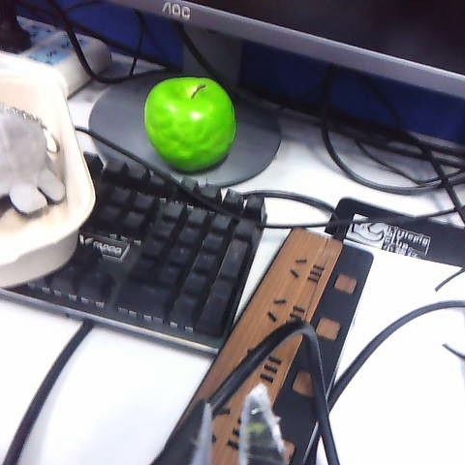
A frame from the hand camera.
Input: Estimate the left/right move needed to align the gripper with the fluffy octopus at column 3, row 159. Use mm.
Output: left 167
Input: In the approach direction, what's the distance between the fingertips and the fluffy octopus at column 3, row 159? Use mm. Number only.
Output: 203
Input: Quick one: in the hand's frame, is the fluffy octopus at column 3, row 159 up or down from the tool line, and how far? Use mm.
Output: down 29
